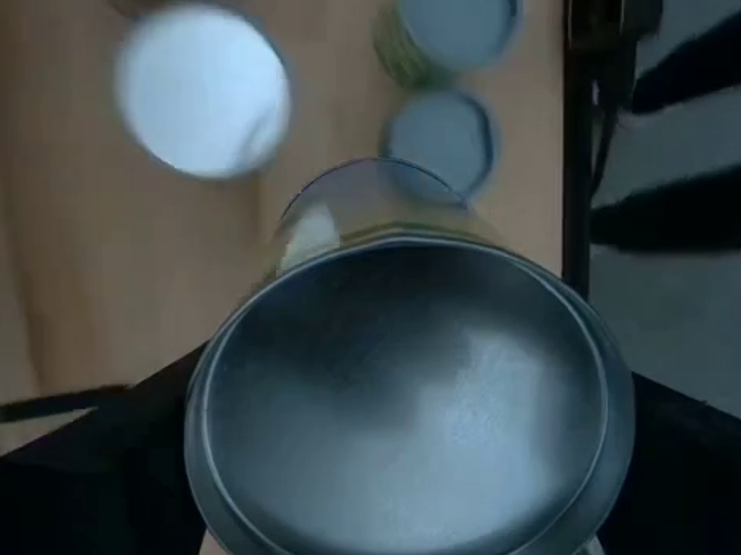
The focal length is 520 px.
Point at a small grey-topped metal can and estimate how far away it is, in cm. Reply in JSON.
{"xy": [445, 30], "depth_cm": 25.9}
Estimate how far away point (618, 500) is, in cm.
8.1
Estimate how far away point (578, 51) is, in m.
0.306
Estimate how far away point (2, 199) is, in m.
0.276
